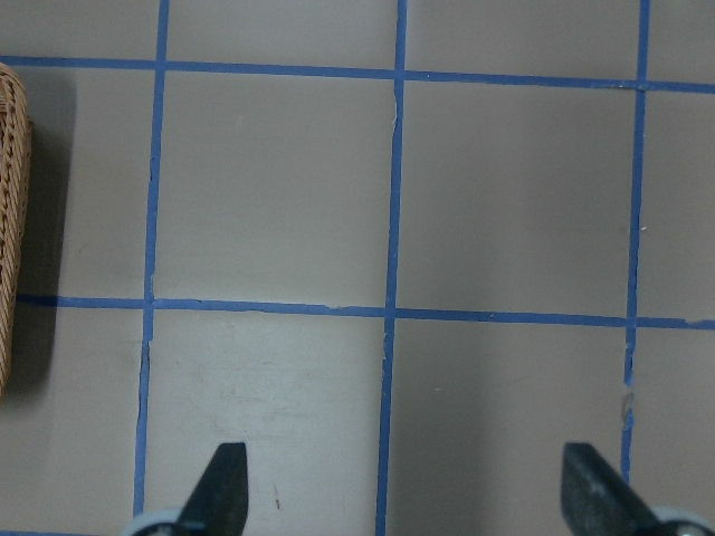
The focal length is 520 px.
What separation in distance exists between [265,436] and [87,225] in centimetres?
27.0

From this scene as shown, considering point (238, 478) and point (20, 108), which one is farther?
point (20, 108)

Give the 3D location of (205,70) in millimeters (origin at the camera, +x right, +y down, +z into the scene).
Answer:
(-155, -193, 507)

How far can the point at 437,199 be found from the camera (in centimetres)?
50.9

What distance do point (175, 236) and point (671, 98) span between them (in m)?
0.509

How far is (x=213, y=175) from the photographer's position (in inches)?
19.95

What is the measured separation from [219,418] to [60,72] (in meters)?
0.374

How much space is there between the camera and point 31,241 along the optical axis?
19.80 inches

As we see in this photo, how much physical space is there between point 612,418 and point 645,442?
4.1 centimetres

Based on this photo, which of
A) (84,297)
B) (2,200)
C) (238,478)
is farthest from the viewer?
(84,297)

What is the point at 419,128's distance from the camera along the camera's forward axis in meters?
0.509

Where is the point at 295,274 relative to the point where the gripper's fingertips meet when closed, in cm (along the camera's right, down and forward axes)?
(-7.7, -5.2, 34.6)

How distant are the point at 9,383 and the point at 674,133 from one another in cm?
69.9

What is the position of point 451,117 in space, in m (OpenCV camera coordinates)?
(0.088, -0.147, 0.510)

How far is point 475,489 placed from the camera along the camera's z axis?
0.506 m

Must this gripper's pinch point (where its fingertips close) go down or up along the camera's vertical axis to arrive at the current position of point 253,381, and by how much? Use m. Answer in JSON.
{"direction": "down", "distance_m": 0.053}

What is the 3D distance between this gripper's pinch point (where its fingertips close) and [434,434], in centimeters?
36.7

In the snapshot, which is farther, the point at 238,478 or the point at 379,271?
the point at 379,271

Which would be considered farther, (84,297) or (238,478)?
(84,297)

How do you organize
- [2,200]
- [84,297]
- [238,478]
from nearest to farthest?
[238,478], [2,200], [84,297]

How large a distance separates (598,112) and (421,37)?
0.190 m

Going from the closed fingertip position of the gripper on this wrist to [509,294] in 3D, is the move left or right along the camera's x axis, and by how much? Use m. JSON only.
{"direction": "right", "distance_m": 0.133}

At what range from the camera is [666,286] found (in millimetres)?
511

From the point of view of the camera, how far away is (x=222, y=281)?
50.6 centimetres

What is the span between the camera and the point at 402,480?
1.658 feet

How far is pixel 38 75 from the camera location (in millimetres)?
505

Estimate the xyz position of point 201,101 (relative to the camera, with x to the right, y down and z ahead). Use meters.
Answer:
(-0.158, -0.163, 0.507)
